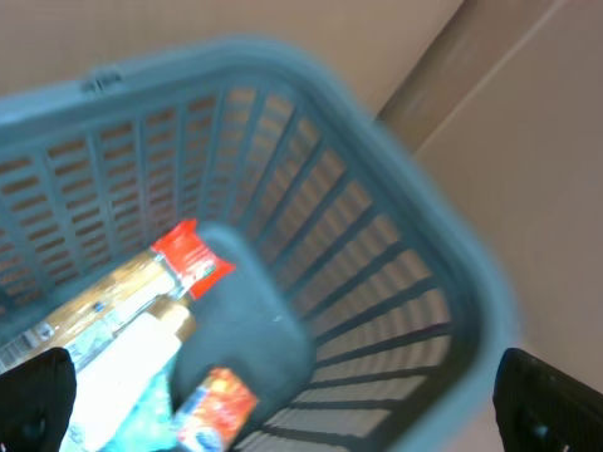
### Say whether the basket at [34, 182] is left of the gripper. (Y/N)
Y

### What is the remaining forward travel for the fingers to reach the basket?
Looks like 7.9 inches.

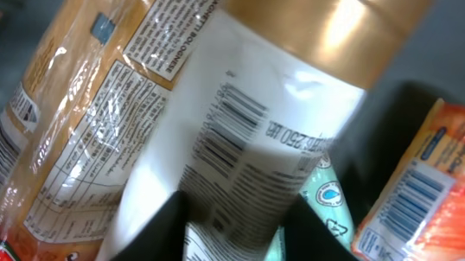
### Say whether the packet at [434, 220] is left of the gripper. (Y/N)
N

